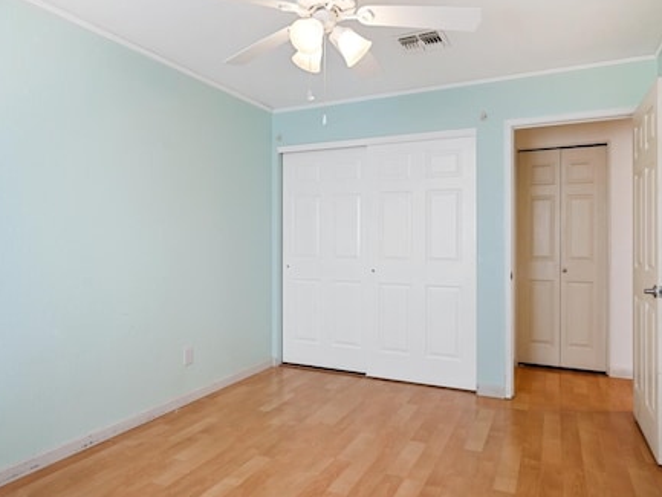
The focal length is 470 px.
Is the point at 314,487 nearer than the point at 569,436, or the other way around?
the point at 314,487

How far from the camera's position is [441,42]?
2.98 meters

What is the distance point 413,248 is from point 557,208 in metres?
1.65

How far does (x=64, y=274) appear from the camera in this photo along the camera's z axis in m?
2.66

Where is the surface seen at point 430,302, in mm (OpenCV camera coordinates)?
(841, 454, 4011)

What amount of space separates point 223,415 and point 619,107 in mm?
3522

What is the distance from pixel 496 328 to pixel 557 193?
67.8 inches

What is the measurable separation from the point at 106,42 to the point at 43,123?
27.7 inches

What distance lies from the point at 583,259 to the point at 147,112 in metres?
4.03

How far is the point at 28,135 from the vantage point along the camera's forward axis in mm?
2460

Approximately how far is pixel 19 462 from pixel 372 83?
3.41 meters

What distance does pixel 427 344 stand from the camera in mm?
4021

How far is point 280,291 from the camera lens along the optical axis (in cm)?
465

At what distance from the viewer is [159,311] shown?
3.29 metres

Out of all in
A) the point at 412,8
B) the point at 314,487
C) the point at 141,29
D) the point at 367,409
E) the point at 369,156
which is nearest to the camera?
the point at 412,8

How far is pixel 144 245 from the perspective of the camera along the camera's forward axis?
318 cm

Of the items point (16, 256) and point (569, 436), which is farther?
point (569, 436)

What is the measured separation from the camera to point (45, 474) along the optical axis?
8.04ft

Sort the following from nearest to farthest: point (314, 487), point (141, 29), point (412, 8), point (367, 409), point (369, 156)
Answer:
point (412, 8) < point (314, 487) < point (141, 29) < point (367, 409) < point (369, 156)

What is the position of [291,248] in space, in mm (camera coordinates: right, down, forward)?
(-393, 1, 4651)

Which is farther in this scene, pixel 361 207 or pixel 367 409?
pixel 361 207

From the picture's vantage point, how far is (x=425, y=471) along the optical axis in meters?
2.51

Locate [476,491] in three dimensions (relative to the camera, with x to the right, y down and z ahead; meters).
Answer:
(0.70, 1.18, 2.30)
